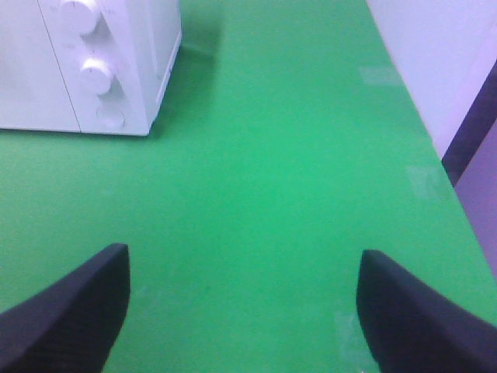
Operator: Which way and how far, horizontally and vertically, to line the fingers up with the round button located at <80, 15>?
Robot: Getting the TCP in line with the round button located at <80, 15> takes 6.4 inches left and 3.1 inches up.
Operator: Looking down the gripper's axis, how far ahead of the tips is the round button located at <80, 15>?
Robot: Projected onto the approach axis, the distance from the fingertips to the round button located at <80, 15> comes to 13.0 inches.
